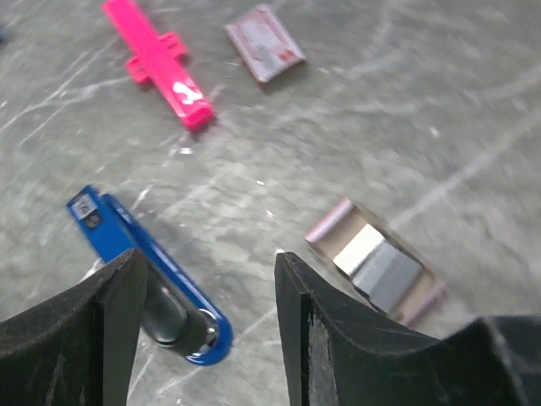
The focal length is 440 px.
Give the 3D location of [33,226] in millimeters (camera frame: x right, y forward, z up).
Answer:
(-194, 343, -20)

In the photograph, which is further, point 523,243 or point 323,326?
point 523,243

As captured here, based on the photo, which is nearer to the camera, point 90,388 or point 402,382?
point 402,382

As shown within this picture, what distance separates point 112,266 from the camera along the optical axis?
4.94 inches

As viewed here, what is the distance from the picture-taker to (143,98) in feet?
1.203

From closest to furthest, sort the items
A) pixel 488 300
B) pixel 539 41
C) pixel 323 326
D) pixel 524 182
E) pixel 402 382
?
pixel 402 382
pixel 323 326
pixel 488 300
pixel 524 182
pixel 539 41

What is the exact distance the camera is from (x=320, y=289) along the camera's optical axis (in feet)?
0.349

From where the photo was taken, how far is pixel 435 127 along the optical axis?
309 millimetres

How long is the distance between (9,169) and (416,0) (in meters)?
0.363

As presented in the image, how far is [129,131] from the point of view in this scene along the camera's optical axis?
1.173 ft

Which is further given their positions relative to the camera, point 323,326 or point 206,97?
point 206,97

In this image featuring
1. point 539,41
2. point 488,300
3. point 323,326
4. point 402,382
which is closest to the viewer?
point 402,382

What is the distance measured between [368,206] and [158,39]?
0.717 ft

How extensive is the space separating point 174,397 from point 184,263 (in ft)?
0.286

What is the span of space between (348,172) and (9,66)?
35.0cm

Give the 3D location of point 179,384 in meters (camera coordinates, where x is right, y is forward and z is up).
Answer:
(-0.059, 0.278, -0.116)

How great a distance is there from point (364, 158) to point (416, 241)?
0.215 feet

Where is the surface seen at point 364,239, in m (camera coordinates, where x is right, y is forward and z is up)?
(0.057, 0.282, -0.023)

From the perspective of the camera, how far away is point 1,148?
0.380 m

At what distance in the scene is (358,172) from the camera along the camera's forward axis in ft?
1.008

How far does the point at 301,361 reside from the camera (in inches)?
3.88

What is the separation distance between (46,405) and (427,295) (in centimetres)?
23.7

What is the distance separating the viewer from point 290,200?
309 millimetres
